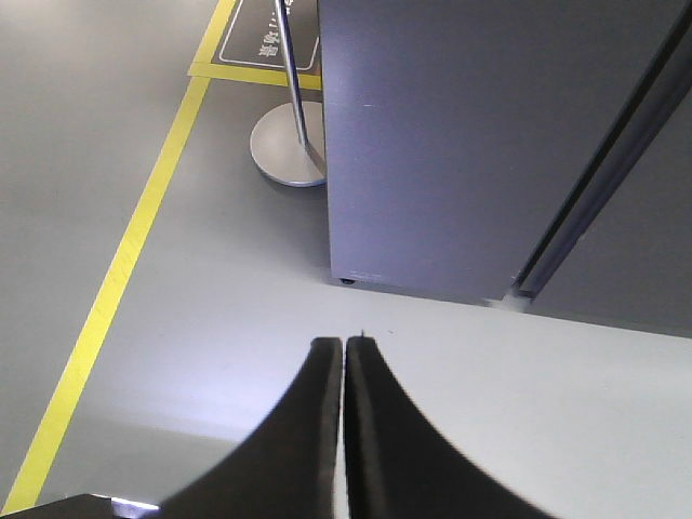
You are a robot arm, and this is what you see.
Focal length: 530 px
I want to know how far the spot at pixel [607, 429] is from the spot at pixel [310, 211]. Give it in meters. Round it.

~0.77 meters.

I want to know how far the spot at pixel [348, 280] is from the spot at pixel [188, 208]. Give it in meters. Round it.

~0.44 meters.

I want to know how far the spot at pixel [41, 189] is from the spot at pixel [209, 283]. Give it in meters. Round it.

~0.53 meters.

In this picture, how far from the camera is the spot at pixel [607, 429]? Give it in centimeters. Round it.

~103 centimeters.

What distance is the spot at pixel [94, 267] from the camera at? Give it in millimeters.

~1224 millimeters.

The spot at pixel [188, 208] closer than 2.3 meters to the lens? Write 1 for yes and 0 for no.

1

